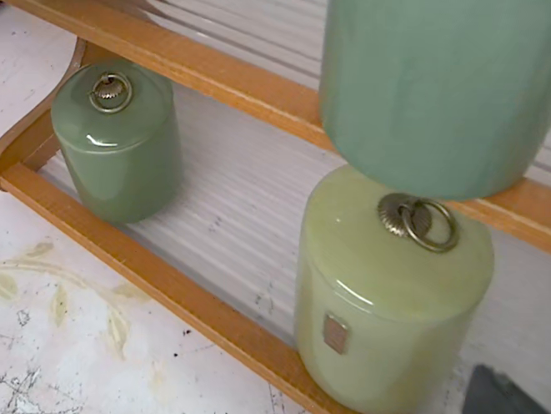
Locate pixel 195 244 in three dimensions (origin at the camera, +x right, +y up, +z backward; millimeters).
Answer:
(-55, -21, -375)

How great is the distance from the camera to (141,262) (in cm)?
34.5

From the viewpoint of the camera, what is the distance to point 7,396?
0.33 meters

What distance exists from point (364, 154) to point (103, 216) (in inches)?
8.41

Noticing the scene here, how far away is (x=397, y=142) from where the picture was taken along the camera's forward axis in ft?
0.62

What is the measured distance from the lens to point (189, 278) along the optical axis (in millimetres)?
344

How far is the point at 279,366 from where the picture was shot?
315 mm

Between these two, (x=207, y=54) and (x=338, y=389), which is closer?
(x=207, y=54)

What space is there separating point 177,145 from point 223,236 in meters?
0.07

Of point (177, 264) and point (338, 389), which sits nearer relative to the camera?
point (338, 389)

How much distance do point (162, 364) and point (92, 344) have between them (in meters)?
0.04

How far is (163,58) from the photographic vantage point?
24.5 cm

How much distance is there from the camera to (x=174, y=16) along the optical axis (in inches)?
10.58

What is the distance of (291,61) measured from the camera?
250 mm

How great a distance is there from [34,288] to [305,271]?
196 millimetres

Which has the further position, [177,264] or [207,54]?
[177,264]

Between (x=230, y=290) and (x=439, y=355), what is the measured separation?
0.442 feet

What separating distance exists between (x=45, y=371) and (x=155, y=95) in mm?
163

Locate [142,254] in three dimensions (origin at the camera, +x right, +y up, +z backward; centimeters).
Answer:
(-8.5, -2.6, -34.9)

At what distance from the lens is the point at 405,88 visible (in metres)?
0.17

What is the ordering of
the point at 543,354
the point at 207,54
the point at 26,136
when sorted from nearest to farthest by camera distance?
the point at 207,54 → the point at 543,354 → the point at 26,136

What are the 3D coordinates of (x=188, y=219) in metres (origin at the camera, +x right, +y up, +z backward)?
(-0.061, -0.007, -0.385)

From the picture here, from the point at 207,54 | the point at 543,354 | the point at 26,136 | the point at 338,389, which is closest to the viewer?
the point at 207,54
